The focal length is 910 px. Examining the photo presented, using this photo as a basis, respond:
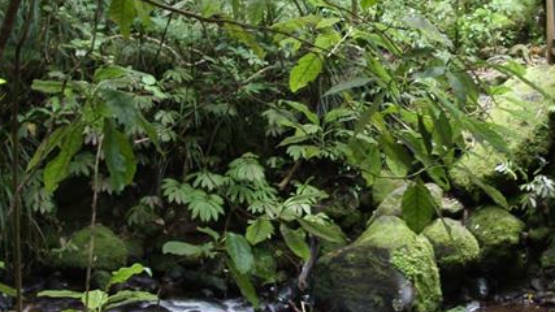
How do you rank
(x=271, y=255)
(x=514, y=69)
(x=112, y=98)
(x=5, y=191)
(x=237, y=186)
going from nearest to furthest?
(x=112, y=98), (x=514, y=69), (x=271, y=255), (x=237, y=186), (x=5, y=191)

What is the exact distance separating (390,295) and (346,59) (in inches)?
228

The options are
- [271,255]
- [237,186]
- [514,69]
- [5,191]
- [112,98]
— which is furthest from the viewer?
[5,191]

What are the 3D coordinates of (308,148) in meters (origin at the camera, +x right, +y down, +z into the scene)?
(0.07, -0.02, 2.03)

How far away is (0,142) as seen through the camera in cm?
824

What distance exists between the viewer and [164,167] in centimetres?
954

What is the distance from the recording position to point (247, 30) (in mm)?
1922

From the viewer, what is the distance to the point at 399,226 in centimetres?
815

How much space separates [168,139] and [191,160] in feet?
4.61

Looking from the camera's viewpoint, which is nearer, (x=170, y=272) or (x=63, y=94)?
(x=63, y=94)

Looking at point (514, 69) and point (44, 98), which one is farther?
point (44, 98)

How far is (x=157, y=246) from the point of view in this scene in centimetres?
930

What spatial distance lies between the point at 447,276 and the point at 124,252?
307 centimetres

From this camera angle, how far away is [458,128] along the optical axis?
1.72 metres

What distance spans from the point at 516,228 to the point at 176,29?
3.82 meters

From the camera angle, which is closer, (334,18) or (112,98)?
(112,98)

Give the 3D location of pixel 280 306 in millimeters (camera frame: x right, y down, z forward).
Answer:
(39, 1344, 8352)

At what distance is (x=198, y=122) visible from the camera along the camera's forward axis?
9.26 metres

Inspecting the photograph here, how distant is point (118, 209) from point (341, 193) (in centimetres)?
232

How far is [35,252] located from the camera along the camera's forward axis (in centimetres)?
908

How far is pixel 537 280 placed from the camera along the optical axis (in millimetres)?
8576

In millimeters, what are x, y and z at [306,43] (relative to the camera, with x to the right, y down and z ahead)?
(56, -215, 1737)

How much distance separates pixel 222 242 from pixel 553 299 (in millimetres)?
6923
